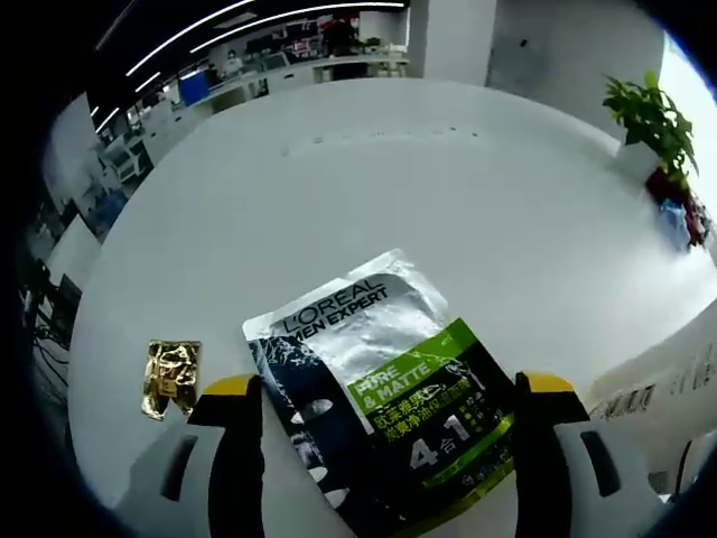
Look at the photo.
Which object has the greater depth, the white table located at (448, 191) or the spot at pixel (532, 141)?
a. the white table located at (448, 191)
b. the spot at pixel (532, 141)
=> b
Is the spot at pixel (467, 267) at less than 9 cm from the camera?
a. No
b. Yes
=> a
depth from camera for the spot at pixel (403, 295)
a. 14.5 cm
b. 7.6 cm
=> a
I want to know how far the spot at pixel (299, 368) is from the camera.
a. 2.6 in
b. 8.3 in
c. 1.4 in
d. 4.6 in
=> d
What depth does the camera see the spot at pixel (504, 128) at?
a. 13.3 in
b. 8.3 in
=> a
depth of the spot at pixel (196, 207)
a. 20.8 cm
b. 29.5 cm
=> a
